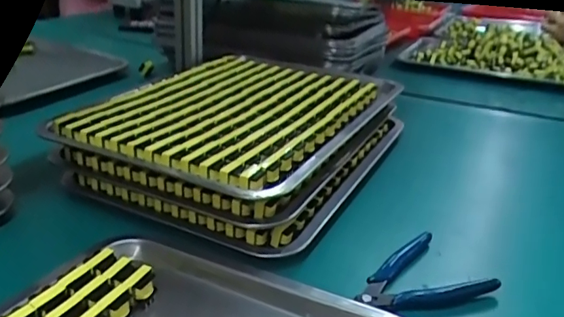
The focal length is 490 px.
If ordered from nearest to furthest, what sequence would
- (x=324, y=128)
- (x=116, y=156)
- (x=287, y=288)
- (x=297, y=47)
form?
(x=287, y=288)
(x=116, y=156)
(x=324, y=128)
(x=297, y=47)

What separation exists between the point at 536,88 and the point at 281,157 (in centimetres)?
68.7

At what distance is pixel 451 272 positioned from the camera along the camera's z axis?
995mm

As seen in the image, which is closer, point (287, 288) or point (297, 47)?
point (287, 288)

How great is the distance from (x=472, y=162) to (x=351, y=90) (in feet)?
1.08

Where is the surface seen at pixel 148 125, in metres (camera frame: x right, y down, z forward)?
(-0.137, -0.034, 0.503)

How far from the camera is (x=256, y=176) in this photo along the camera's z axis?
0.40 meters

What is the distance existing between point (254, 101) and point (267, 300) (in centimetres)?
28.3

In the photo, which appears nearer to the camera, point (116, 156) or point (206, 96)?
point (116, 156)

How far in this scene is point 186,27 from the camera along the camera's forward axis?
2.386ft

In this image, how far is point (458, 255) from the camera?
0.98 m

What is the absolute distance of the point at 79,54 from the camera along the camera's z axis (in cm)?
93.7

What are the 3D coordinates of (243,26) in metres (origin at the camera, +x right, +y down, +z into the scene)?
(-0.071, -0.239, 0.884)

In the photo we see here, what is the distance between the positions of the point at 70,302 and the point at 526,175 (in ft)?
2.65

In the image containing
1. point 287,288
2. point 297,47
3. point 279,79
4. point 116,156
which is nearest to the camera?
point 287,288

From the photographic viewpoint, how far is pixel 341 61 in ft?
2.54

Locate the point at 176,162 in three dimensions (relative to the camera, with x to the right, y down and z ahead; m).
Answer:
(-0.093, 0.004, 0.431)

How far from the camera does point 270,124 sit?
1.657ft

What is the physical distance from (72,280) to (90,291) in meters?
0.02

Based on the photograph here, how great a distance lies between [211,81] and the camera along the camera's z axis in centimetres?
63.8

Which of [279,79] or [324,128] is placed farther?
[279,79]

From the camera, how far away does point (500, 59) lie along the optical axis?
3.096ft

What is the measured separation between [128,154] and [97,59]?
0.56 m
